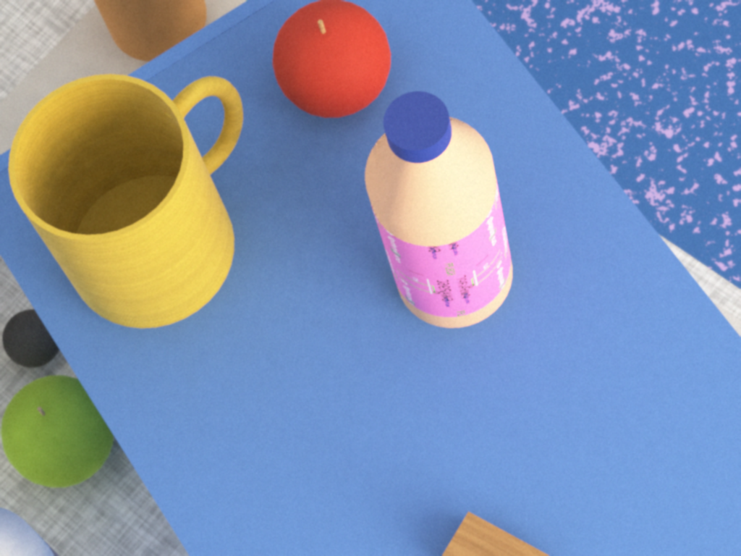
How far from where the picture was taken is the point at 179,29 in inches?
59.55

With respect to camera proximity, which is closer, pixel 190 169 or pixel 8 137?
pixel 190 169

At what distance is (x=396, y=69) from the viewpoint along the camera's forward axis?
46.20 inches

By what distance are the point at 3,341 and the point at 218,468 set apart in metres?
0.38

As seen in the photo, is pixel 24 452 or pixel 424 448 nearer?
pixel 424 448

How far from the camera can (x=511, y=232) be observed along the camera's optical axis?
1.13m

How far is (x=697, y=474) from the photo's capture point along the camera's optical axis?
3.478ft

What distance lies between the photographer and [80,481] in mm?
1394

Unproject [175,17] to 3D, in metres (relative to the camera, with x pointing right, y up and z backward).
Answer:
(-0.137, 0.183, -1.498)

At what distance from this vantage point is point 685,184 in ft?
7.77

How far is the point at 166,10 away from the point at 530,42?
1.04 m

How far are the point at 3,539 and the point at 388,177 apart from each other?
1.129ft

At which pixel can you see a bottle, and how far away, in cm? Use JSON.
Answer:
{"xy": [439, 213], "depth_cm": 99.1}

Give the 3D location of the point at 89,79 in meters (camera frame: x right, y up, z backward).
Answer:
(-0.140, 0.099, -1.064)

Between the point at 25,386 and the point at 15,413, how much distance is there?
22mm

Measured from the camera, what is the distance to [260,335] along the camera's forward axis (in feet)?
3.68

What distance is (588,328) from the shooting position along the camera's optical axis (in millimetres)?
1098

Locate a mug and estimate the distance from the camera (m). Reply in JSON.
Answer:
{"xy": [116, 179], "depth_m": 1.158}
